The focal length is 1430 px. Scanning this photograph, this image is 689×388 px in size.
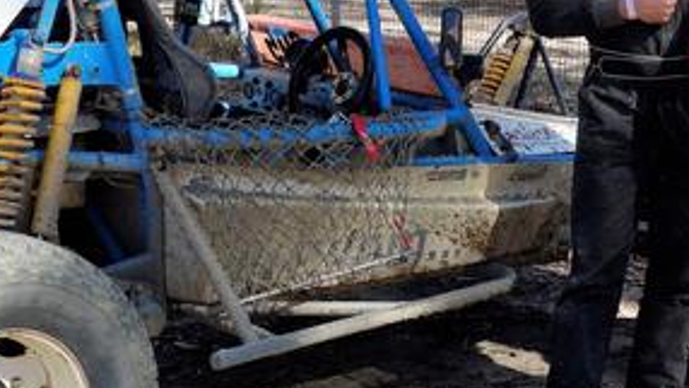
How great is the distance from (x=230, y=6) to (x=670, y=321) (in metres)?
2.42

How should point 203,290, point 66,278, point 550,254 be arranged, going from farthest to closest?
1. point 550,254
2. point 203,290
3. point 66,278

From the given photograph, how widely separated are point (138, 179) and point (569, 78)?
6.93 m

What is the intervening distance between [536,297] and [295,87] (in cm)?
193

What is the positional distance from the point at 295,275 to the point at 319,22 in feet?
4.92

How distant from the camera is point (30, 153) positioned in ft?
12.9

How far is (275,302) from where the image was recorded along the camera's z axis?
4642mm

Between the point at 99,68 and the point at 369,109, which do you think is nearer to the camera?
the point at 99,68

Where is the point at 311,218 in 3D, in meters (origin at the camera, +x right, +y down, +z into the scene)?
(-0.10, 0.08, 4.61)

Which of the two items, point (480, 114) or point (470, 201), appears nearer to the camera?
point (470, 201)

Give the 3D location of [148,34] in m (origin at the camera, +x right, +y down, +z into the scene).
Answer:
(-0.64, -0.52, 4.67)

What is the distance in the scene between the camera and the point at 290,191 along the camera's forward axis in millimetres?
4556

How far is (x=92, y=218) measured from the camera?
14.9 feet

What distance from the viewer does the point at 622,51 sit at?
14.5 ft

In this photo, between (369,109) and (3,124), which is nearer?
(3,124)

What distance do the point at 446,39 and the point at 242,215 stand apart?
120 centimetres

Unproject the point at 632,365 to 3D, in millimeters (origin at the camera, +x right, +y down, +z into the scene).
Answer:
(973, 577, 4837)

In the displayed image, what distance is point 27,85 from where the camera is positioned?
3.87 metres

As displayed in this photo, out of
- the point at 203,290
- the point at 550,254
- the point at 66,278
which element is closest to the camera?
the point at 66,278

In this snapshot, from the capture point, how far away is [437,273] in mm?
5141

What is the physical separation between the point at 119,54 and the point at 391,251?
4.06 feet

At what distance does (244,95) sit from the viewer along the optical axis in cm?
545

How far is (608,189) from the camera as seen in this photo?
175 inches
